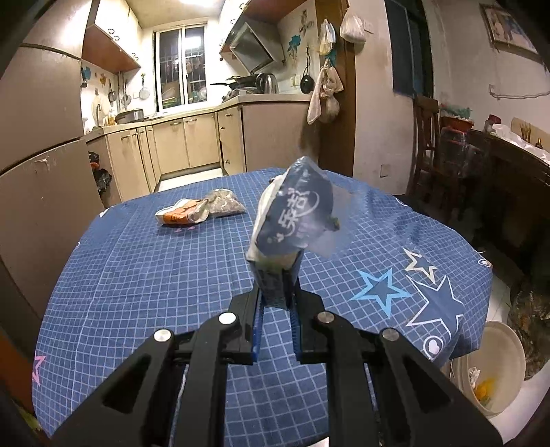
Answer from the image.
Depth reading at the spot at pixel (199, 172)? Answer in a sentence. The spot at pixel (199, 172) appears at a camera distance of 249.8 cm.
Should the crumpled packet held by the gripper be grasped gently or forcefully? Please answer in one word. Gently
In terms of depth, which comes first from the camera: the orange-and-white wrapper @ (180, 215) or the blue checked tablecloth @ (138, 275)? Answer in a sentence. Comparing the orange-and-white wrapper @ (180, 215) and the blue checked tablecloth @ (138, 275), the smaller distance from the camera belongs to the blue checked tablecloth.
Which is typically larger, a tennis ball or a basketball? A basketball
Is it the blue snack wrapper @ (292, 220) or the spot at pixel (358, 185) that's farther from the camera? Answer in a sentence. Of the blue snack wrapper @ (292, 220) and the spot at pixel (358, 185), the one farther from the camera is the spot at pixel (358, 185).
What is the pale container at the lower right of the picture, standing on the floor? A bucket or bin
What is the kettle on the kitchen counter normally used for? It is normally used for boiling water.
